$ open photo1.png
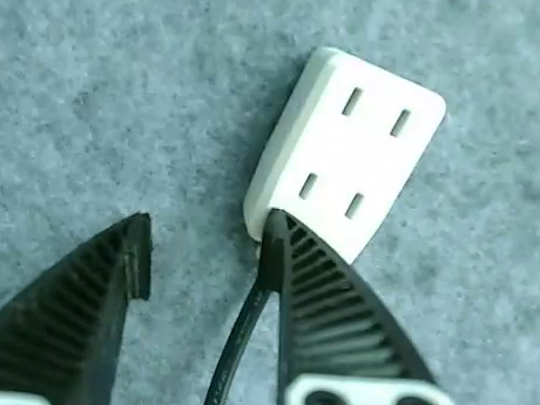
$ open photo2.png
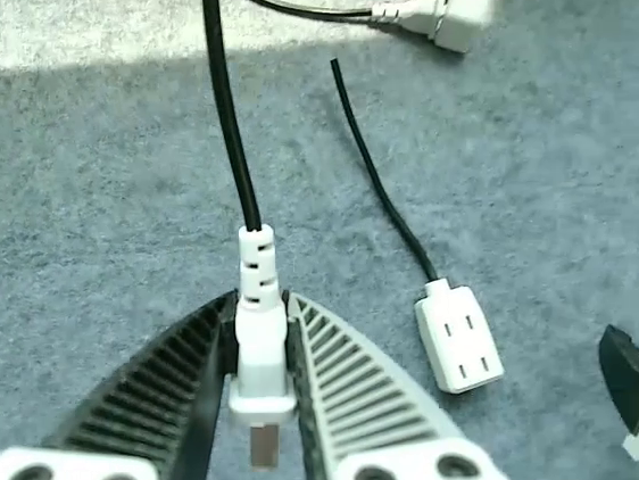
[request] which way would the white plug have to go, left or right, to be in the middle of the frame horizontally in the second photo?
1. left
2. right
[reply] 1
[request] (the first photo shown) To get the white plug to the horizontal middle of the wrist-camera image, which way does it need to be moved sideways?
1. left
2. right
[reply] 1
